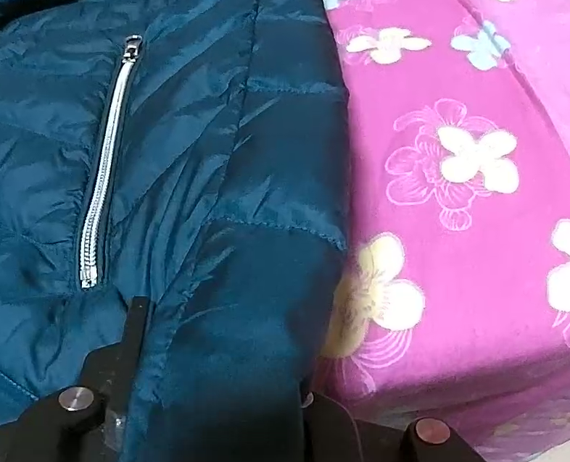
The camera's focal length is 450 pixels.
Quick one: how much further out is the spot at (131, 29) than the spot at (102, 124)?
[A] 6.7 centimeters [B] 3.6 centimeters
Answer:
A
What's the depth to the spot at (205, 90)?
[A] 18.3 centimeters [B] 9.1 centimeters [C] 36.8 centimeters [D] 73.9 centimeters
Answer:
A
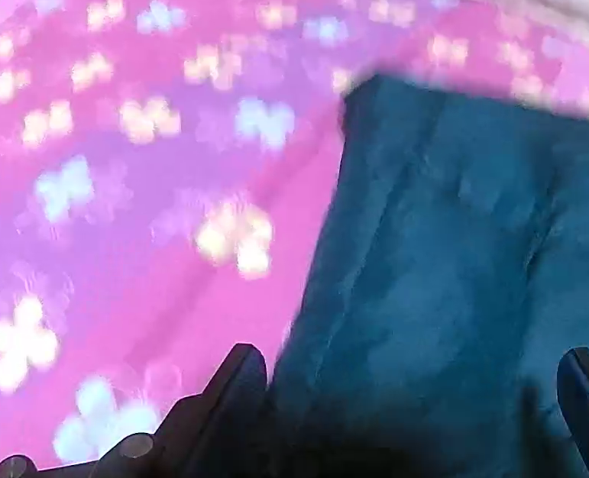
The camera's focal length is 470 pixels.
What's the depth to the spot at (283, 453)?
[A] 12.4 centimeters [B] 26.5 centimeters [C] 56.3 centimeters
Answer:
A
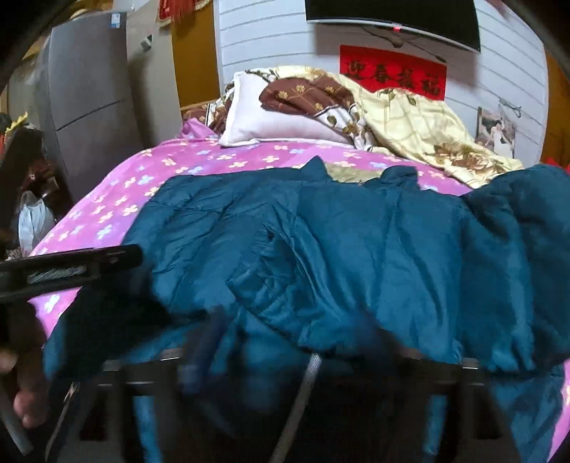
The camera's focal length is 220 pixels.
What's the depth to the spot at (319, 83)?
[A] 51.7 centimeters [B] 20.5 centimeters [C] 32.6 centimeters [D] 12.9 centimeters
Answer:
A
